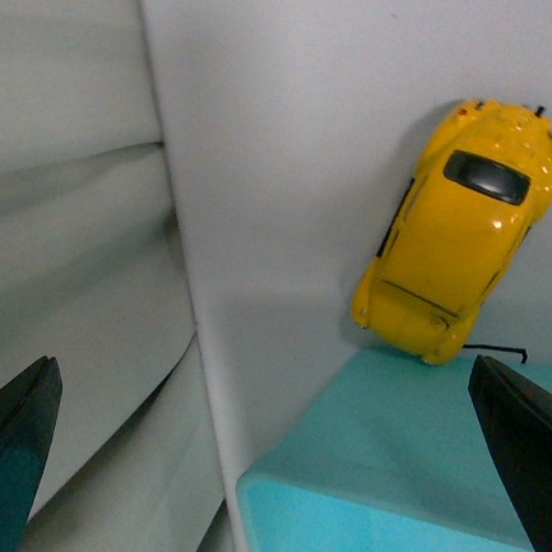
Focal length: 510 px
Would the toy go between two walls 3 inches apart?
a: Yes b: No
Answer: a
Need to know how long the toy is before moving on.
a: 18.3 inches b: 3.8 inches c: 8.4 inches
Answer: b
